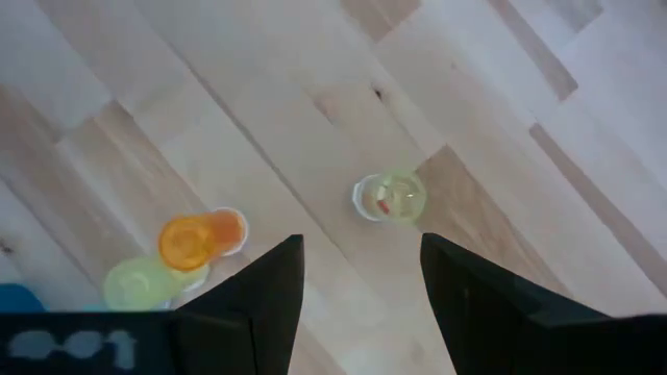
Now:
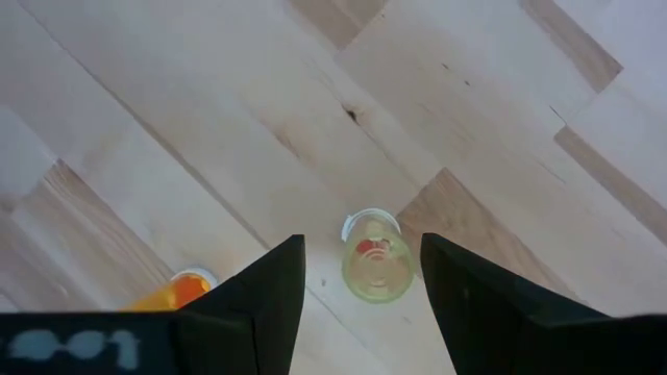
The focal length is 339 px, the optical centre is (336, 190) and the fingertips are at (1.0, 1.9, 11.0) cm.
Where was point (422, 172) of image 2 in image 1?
[429, 145]
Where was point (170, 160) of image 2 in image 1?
[218, 113]
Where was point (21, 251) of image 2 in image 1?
[61, 179]
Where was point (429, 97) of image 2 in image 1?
[440, 88]
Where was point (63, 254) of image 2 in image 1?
[103, 185]
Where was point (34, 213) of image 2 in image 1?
[80, 144]
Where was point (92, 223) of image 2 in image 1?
[135, 158]
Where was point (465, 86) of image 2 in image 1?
[466, 83]
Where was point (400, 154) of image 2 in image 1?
[413, 130]
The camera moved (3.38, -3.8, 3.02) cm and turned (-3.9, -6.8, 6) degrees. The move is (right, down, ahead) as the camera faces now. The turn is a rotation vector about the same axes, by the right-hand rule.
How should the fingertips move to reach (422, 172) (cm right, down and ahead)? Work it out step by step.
Same point in image 1: (429, 145)
Lens distortion: small
With the camera's turn undone = (429, 145) rotated by (3.9, 6.8, -6) degrees = (469, 107)
Disparity in y = 107 - 172 = -65 px
Pixels from centre = 107 - 190 = -83 px
Depth = (focal length × move down - pixels from centre × move ahead) / disparity = (339 × (-3.8) - (-83) × 3.02) / (-65) = (-1288.2 - (-250.66)) / (-65) = -1037.54 / (-65) = 16.0 cm
Right of the camera = (x - centre x) × depth / focal length = (422 - 336) × 16.0 / 339 = 4.1 cm
Down from the camera = (y - centre y) × depth / focal length = (172 - 190) × 16.0 / 339 = -0.8 cm
From the fingertips = (right, down, depth) - fingertips = (4.1, -0.8, 16.0) - (1.0, 1.9, 11.0) = (3.1, -2.7, 5.0) cm
If I closed now, would that point be between the fingertips? no
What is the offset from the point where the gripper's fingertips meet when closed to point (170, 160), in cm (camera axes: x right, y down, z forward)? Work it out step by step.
Same point in image 1: (218, 113)
Lens distortion: small
With the camera's turn undone = (218, 113) rotated by (3.9, 6.8, -6) degrees = (252, 102)
Disparity in x = 252 - 170 = 82 px
Pixels from centre = 252 - 336 = -84 px
Depth = (focal length × move right - pixels from centre × move ahead) / disparity = (339 × 3.38 - (-84) × 3.02) / 82 = (1145.82 - (-253.68)) / 82 = 1399.5 / 82 = 17.1 cm
Right of the camera = (x - centre x) × depth / focal length = (170 - 336) × 17.1 / 339 = -8.4 cm
Down from the camera = (y - centre y) × depth / focal length = (160 - 190) × 17.1 / 339 = -1.5 cm
From the fingertips = (right, down, depth) - fingertips = (-8.4, -1.5, 17.1) - (1.0, 1.9, 11.0) = (-9.4, -3.4, 6.1) cm
If I closed now, would that point be between the fingertips? no
